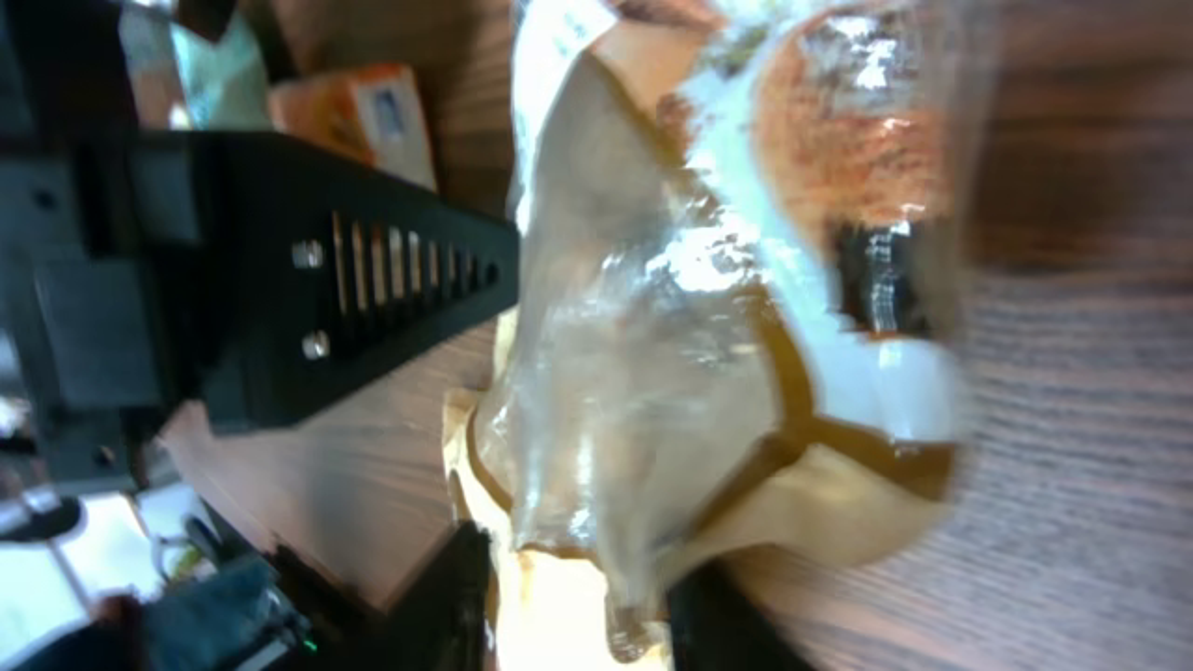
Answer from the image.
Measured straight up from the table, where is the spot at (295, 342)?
7.2 cm
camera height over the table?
11.9 cm
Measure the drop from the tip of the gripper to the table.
6.7 cm
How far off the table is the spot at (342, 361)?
6.3 cm
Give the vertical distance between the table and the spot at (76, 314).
10.7 cm
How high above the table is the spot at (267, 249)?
7.2 cm
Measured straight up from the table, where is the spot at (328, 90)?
2.4 cm
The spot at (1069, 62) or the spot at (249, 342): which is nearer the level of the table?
the spot at (1069, 62)
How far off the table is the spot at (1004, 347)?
0.0 cm
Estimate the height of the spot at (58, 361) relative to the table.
11.1 cm
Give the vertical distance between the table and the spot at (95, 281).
10.3 cm
